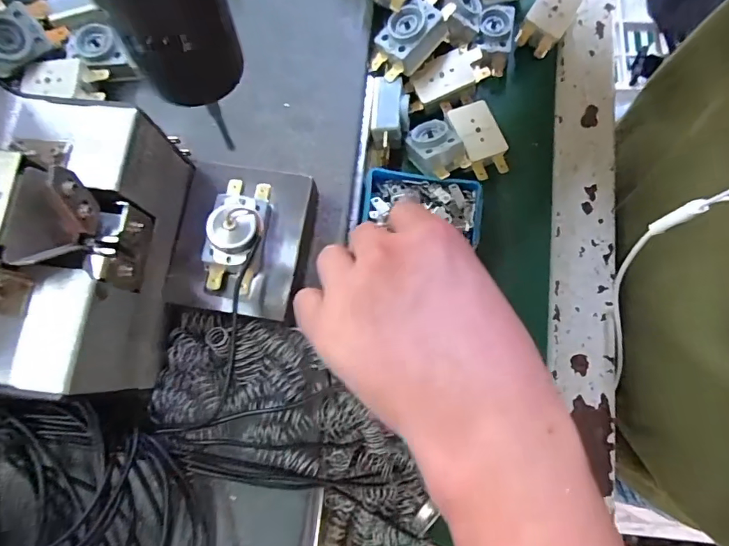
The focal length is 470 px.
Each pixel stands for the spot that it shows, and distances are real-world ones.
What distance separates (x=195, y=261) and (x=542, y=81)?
0.259 metres

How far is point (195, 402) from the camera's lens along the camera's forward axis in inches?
9.72

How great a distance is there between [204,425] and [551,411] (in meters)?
0.172

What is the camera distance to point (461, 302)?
0.178 m

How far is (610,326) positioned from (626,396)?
5.9 cm

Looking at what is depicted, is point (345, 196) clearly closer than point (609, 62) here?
Yes

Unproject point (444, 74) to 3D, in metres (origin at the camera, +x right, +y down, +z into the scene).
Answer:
(0.052, -0.129, 0.304)

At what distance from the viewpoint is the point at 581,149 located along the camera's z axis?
31.3 centimetres

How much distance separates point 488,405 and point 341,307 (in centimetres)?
6.9

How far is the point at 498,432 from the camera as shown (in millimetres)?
156

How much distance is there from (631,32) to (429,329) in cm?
59.9

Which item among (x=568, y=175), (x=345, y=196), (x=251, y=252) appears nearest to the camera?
(x=251, y=252)

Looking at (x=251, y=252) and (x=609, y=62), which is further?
(x=609, y=62)

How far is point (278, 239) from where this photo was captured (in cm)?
25.0

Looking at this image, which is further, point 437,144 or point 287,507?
point 437,144

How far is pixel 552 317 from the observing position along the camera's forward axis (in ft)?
0.949

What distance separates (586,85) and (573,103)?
16 mm

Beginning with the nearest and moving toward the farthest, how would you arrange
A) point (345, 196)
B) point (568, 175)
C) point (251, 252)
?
point (251, 252) → point (345, 196) → point (568, 175)

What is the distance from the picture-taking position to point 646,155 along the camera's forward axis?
1.057 ft

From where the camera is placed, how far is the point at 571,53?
327 mm

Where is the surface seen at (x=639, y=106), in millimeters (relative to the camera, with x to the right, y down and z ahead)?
(201, -122, 342)

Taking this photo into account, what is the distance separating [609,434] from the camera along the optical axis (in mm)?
276

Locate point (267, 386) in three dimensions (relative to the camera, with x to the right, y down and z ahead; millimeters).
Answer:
(-52, 60, 247)
